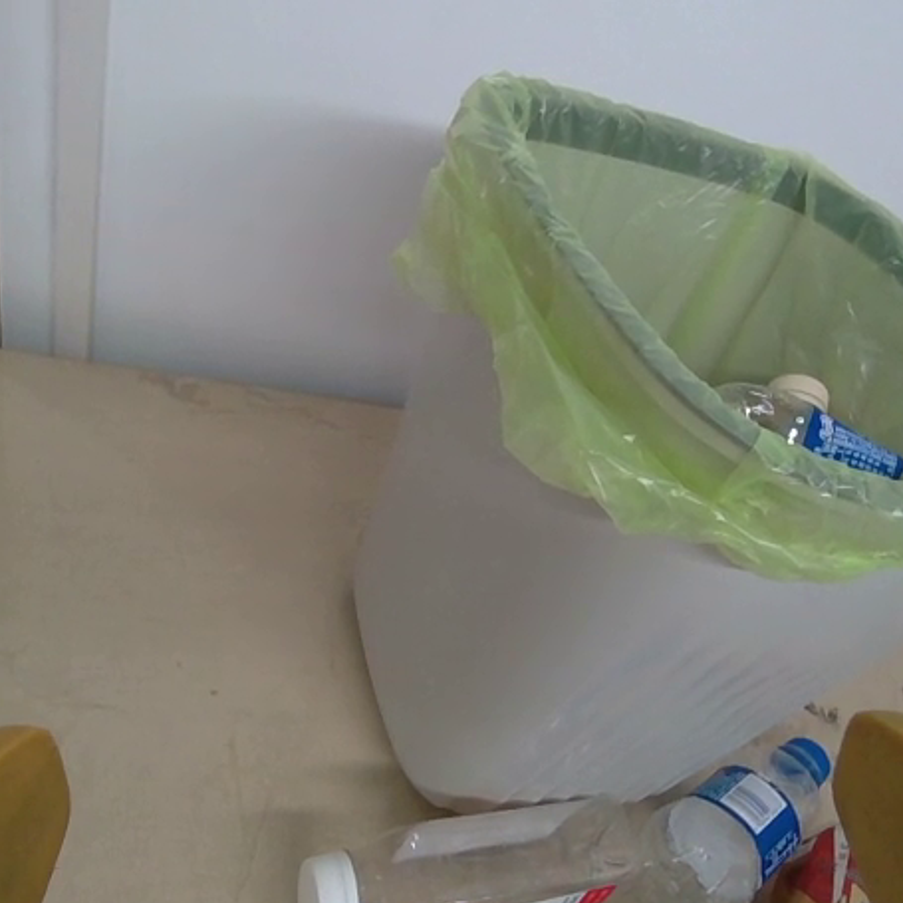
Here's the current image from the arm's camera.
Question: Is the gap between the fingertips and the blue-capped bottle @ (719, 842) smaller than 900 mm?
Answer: yes

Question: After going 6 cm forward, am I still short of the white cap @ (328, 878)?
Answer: yes

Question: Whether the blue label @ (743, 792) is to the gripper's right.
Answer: yes

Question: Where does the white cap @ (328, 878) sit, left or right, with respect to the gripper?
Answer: left

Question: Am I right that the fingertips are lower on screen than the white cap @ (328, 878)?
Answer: no

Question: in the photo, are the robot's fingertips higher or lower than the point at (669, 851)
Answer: higher

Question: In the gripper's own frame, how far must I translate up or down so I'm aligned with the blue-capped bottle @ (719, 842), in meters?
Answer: down 0.279 m

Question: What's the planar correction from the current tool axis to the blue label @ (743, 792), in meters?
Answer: right 0.166 m, down 0.273 m

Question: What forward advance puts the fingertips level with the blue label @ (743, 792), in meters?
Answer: 0.234 m

